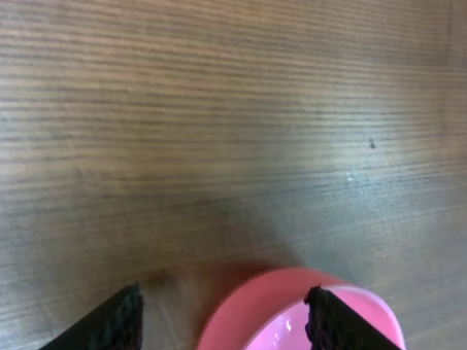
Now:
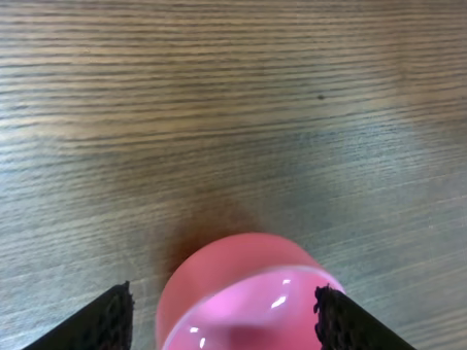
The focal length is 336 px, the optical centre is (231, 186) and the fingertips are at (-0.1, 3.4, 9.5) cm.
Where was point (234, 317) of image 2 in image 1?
out of view
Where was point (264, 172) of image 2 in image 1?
[314, 221]
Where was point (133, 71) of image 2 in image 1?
[192, 105]
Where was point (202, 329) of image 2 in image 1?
out of view
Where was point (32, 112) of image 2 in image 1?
[80, 144]
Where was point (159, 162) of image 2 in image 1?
[210, 207]
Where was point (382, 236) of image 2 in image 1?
[422, 292]
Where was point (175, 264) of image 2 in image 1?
[208, 313]
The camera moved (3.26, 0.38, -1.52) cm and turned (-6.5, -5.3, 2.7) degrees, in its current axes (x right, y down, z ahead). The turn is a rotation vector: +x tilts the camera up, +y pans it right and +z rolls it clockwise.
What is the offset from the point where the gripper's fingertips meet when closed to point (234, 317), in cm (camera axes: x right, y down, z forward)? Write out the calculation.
Same point in image 1: out of view, so can't triangulate
Depth ≈ 15.0 cm
Right of the camera = (x - centre x) * depth / focal length = (234 - 231) * 15.0 / 336 = 0.1 cm
Down from the camera = (y - centre y) * depth / focal length = (317 - 186) * 15.0 / 336 = 5.8 cm
Offset = (right, down, depth) - fingertips = (0.1, 5.8, 15.0) - (-0.1, 3.4, 9.5) = (0.2, 2.4, 5.5) cm
Between the fingers? no
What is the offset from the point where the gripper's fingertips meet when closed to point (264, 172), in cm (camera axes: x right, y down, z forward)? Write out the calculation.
Same point in image 1: (314, 221)
Lens distortion: small
With the camera's turn undone = (314, 221) rotated by (6.5, 5.3, -2.7) degrees = (348, 178)
Shift in x = 348 - 264 = 84 px
Pixels from centre = 348 - 231 = 117 px
Depth = (focal length * move right - pixels from centre * move ahead) / shift = (336 * 3.26 - 117 * (-1.52)) / 84 = (1095.36 - (-177.84)) / 84 = 1273.2 / 84 = 15.2 cm
Right of the camera = (x - centre x) * depth / focal length = (264 - 231) * 15.2 / 336 = 1.5 cm
Down from the camera = (y - centre y) * depth / focal length = (172 - 186) * 15.2 / 336 = -0.6 cm
Offset = (right, down, depth) - fingertips = (1.5, -0.6, 15.2) - (-0.1, 3.4, 9.5) = (1.6, -4.0, 5.7) cm
Between the fingers? no
